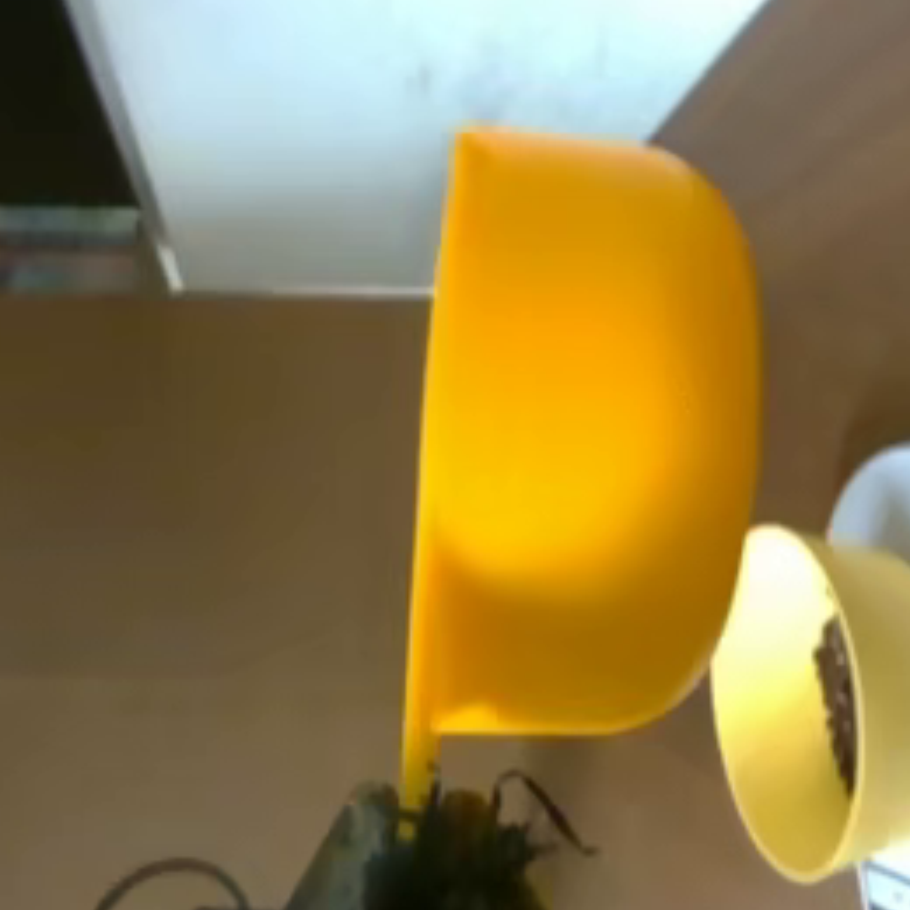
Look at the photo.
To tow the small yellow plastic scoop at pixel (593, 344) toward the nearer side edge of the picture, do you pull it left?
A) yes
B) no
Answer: B
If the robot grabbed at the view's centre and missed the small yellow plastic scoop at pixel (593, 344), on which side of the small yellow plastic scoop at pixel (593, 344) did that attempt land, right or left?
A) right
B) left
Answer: B
